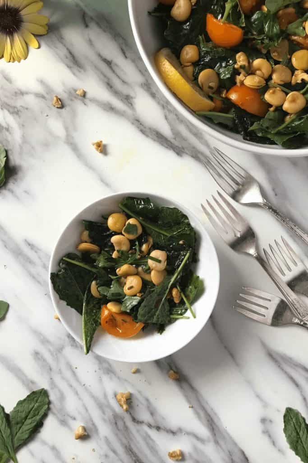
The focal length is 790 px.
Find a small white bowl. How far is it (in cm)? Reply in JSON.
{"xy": [149, 337], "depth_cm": 67.9}
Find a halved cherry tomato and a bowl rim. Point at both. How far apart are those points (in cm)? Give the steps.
Halved cherry tomato: pixel (119, 323), depth ≈ 67.1 cm
Bowl rim: pixel (209, 244), depth ≈ 66.3 cm
Difference in the image plane ≈ 10.1 cm
Depth difference = 67.1 - 66.3 = 0.8 cm
Total distance = sqrt(difference in the image plane^2 + depth difference^2) = sqrt(10.1^2 + 0.8^2) = 10.1 cm
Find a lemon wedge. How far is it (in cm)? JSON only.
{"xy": [181, 82], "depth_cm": 60.7}
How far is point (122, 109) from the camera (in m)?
0.703
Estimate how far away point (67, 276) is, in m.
0.668
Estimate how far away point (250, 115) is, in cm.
62.1
